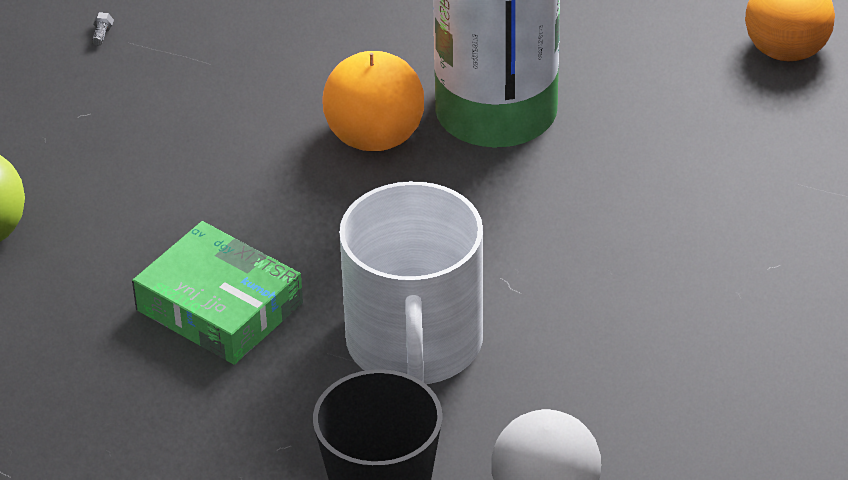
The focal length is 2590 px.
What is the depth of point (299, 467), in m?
1.613
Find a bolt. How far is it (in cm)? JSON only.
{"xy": [101, 27], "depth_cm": 191.8}
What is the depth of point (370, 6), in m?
1.945
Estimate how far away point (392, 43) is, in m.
1.913
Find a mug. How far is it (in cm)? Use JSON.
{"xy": [415, 308], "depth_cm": 159.5}
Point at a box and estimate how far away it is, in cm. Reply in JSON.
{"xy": [218, 292], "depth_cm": 168.5}
